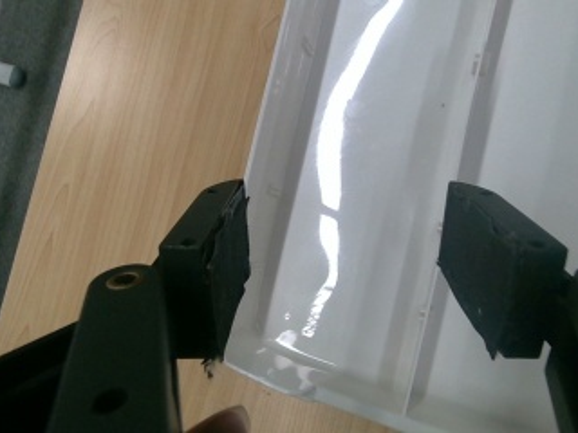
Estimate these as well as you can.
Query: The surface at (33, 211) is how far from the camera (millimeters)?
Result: Depth: 412 mm.
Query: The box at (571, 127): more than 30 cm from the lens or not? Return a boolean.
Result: false
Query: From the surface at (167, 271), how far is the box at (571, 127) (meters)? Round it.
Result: I get 0.16 m.
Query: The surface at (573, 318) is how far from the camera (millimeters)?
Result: It's about 66 mm away.
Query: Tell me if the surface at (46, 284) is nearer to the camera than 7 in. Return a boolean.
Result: false
